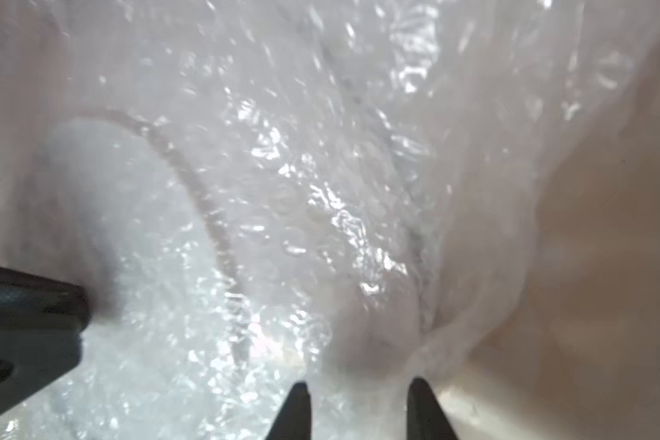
> How far does the hand need to go straight ahead to be even with the bubble wrap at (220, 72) in centimetres? Round it.
5 cm
> Relative to the gripper, how far over to the left or right is the bubble wrap in centimetres? Round it.
left: 4 cm
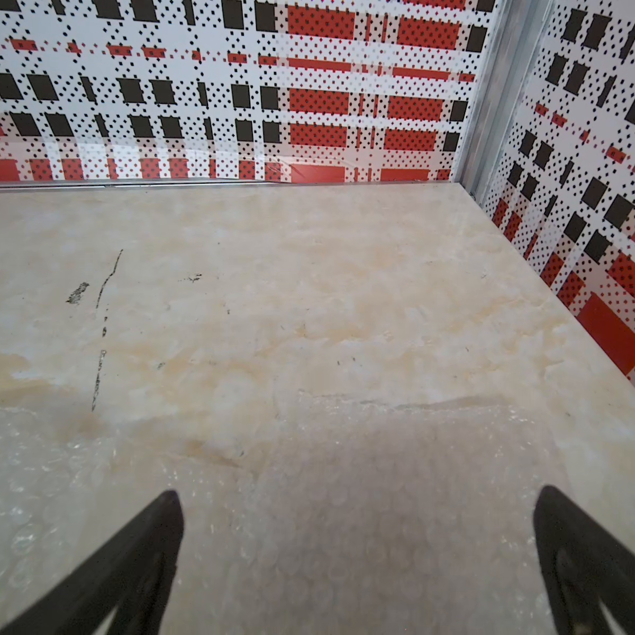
> How far does the hand need to go straight ahead to be even with the bubble wrap at (360, 525) in centimetres? Round it.
5 cm
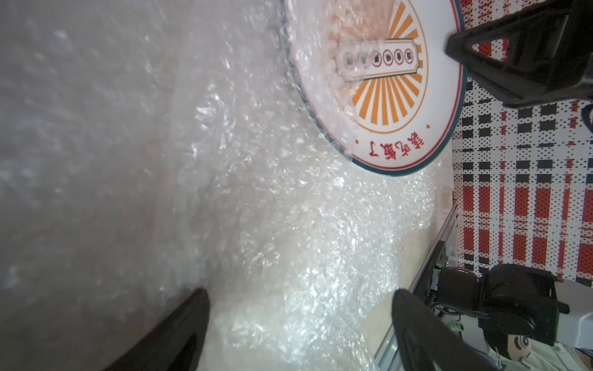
> How far does the hand need to go straight ahead to be even with the top plate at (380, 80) in centimetres? Round it.
13 cm
